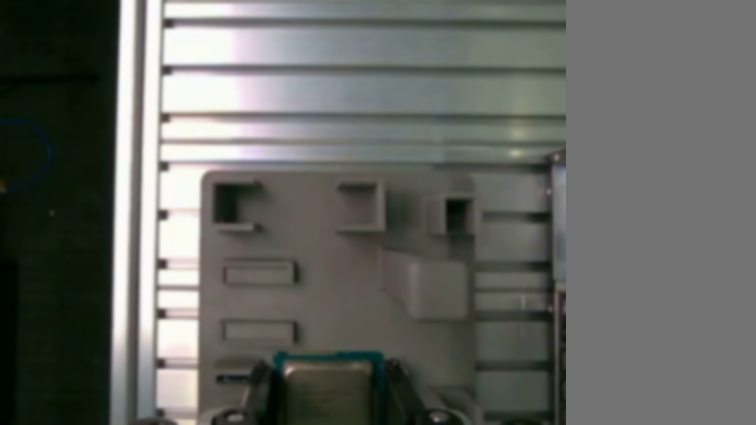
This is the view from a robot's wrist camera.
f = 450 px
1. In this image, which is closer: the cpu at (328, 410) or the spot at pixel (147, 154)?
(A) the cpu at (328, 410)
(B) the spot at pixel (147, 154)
A
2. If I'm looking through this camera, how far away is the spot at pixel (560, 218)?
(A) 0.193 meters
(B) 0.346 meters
B
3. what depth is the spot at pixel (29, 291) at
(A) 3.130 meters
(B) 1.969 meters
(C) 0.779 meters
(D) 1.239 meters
D
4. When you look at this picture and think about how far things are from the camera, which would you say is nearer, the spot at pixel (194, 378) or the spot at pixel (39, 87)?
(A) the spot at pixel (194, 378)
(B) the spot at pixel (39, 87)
A
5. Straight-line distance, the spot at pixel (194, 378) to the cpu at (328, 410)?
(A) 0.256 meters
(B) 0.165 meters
A
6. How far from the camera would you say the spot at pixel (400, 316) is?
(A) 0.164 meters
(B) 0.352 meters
B
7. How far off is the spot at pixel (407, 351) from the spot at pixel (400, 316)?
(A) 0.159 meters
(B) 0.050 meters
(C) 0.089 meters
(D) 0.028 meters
D
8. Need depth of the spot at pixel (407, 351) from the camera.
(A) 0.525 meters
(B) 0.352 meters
B
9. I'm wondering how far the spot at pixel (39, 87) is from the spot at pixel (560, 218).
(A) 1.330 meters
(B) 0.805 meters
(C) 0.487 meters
A
